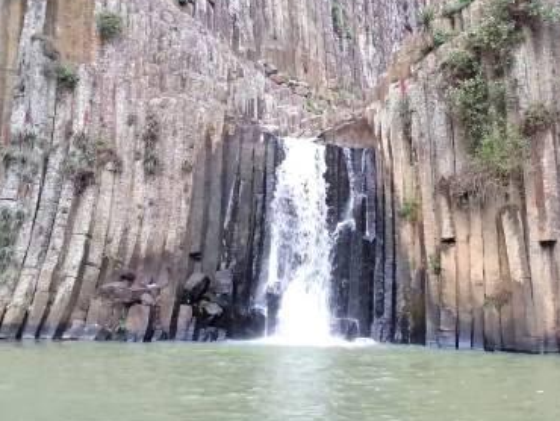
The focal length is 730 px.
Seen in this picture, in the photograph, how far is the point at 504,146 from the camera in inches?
873

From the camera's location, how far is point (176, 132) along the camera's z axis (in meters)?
26.6

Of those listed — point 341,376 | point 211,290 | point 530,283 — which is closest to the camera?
point 341,376

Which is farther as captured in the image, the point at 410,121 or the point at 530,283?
the point at 410,121

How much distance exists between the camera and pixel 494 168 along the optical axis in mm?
22188

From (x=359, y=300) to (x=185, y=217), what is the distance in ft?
22.1

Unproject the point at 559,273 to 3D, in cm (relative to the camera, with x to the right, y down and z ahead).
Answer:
(793, 180, 2018)

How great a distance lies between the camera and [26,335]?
22.6 m

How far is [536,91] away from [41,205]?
16476 millimetres

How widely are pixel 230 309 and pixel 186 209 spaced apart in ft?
12.8

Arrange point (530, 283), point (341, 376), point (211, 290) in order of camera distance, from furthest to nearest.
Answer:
point (211, 290) > point (530, 283) > point (341, 376)

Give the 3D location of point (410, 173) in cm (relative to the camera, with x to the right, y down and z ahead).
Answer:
(465, -131, 2544)

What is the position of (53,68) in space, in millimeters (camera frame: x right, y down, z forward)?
(-7957, -5012, 26083)

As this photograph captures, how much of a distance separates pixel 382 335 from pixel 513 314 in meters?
4.84

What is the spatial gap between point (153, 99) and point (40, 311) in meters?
8.57

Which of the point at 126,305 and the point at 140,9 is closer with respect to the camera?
the point at 126,305

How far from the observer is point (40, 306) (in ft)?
75.6

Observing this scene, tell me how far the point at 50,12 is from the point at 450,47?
48.4 ft

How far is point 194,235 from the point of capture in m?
25.7

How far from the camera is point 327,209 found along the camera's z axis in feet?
88.0

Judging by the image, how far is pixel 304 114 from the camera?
117 feet

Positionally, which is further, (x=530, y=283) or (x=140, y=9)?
(x=140, y=9)

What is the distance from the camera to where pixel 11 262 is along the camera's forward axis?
2367 cm
